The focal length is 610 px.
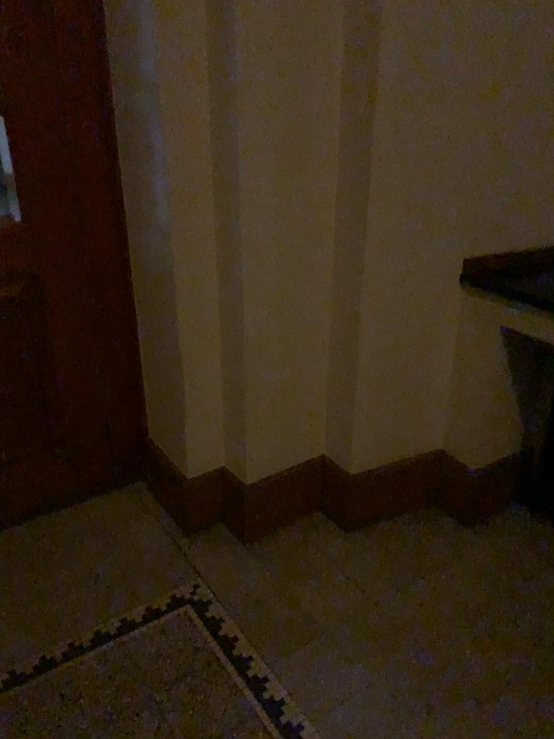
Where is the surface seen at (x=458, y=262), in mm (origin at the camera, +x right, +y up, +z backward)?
(602, 325, -2008)

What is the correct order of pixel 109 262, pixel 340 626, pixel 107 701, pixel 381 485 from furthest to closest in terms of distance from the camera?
pixel 381 485 > pixel 109 262 > pixel 340 626 > pixel 107 701

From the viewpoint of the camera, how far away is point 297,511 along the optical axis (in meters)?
2.26

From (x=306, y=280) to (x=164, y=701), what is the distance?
1.26 m

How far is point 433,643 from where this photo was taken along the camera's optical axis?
1788 millimetres

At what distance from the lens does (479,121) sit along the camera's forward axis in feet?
5.97

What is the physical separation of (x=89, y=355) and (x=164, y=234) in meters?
0.58

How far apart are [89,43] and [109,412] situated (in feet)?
4.08

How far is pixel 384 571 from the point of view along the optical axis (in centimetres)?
205

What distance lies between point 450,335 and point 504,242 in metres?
0.36

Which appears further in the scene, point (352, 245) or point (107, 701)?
point (352, 245)

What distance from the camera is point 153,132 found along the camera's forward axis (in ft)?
5.73

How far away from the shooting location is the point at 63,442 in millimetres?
2256

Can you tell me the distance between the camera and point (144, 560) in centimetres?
209

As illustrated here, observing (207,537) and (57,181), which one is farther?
(207,537)

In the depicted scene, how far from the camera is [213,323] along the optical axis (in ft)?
6.36

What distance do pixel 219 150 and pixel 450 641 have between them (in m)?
1.56

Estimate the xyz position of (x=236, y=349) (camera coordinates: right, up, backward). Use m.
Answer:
(-0.12, 0.04, -1.90)

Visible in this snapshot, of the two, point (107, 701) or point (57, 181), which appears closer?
point (107, 701)

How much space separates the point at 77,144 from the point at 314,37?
0.79 metres

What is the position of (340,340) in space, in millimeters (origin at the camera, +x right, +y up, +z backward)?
(221, 71, -2088)

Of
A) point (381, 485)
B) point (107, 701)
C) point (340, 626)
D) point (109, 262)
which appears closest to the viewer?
point (107, 701)

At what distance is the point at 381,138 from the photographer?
5.59 ft
